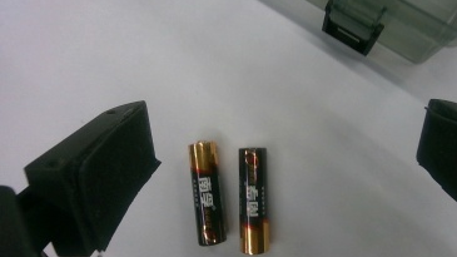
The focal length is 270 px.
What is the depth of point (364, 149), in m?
0.136
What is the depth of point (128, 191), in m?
0.074
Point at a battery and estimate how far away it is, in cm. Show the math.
Position in the image: (202, 149)
Opposite edges: (202, 141), (212, 243)
Apparent size = √((212 − 202)² + (243 − 141)²) = 102 px
Physical size ≈ 5.0 cm
Distance = focal length × physical size ÷ apparent size = 270 × 5.0 ÷ 102 = 13.2 cm
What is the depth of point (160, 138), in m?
0.153
